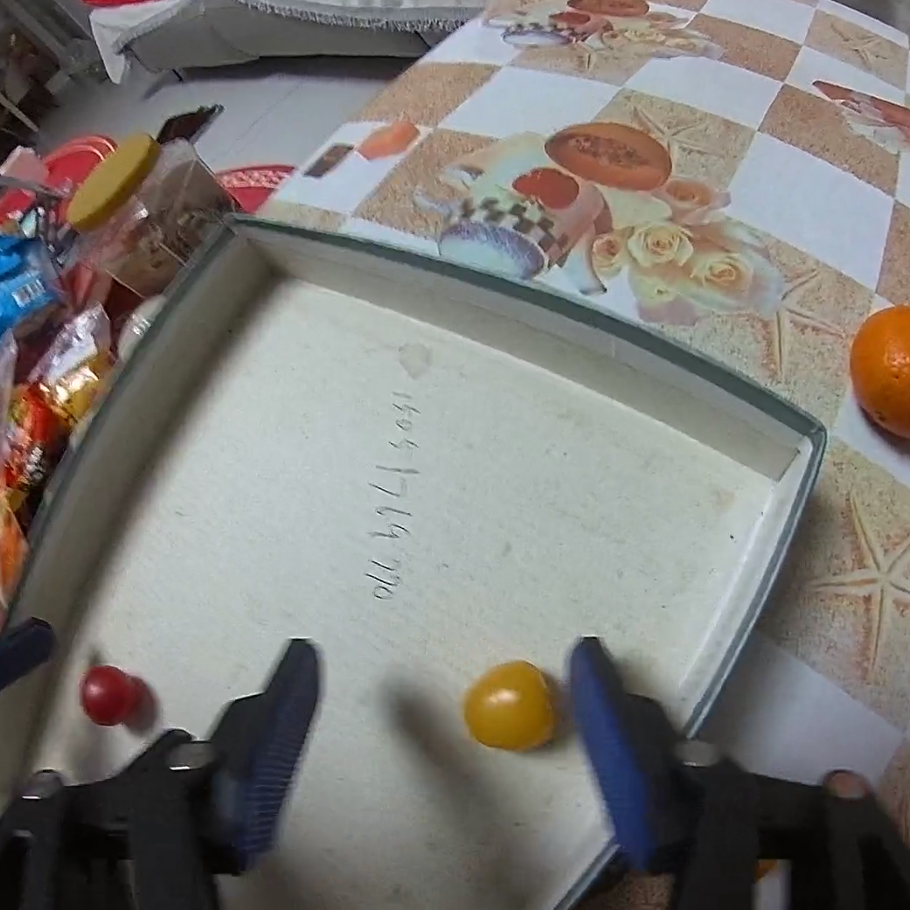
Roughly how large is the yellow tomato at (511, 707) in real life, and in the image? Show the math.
Real size ≈ 2.1 cm
Endpoints: (465, 719), (552, 697)
Size in the image = √((552 − 465)² + (719 − 697)²) = 90 px
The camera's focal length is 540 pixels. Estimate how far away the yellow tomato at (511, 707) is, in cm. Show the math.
Distance from the camera = focal length × real size / size in the image = 540 × 2.1 / 90 = 12.6 cm
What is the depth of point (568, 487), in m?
0.14
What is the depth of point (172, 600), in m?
0.17
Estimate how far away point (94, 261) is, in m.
0.38
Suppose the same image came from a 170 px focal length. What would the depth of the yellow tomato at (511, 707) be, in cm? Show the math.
Distance from the camera = focal length × real size / size in the image = 170 × 2.1 / 90 = 4.0 cm
